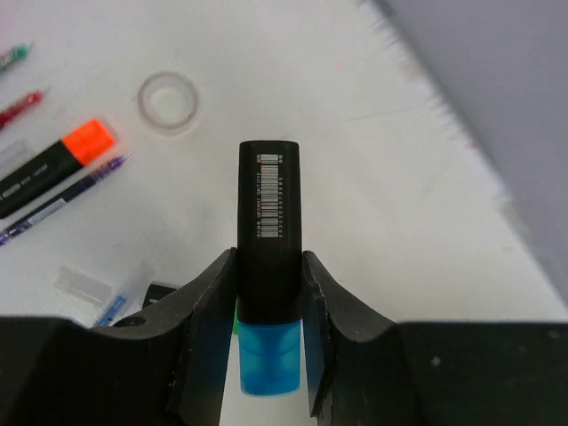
What depth does the camera see the blue cap at (270, 359) at? In cm, please. Reply in plain English.

The blue cap at (270, 359) sits about 13.2 cm away.

What distance separates the spot at pixel (514, 157) from the camera? In cm, please. Reply in plain English.

It's 41.4 cm away.

So how far away from us is the spot at pixel (510, 19) in this picture? In cm, please. Reply in plain English.

32.3 cm or so.

How far does the camera sit from the spot at pixel (240, 36)? In cm, please. Reply in plain English.

Roughly 34.2 cm from the viewpoint.

Can you tell if the spot at pixel (457, 169) is more than 20 cm away from the camera?

Yes.

